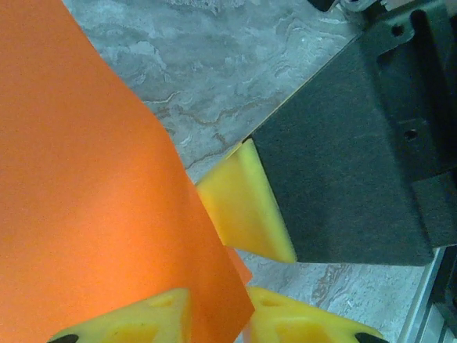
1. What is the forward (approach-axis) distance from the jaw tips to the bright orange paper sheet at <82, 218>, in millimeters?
33
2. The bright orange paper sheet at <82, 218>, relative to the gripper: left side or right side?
left
